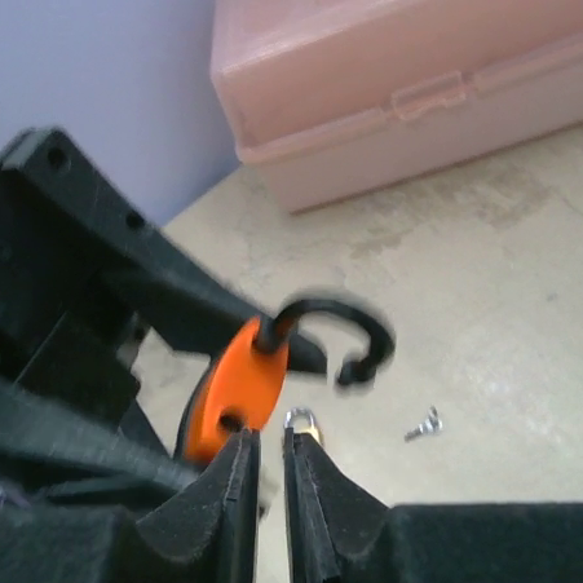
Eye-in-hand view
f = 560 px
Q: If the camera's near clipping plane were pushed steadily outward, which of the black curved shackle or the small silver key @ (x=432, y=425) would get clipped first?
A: the black curved shackle
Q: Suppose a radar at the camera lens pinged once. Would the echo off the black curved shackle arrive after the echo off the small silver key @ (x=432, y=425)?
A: no
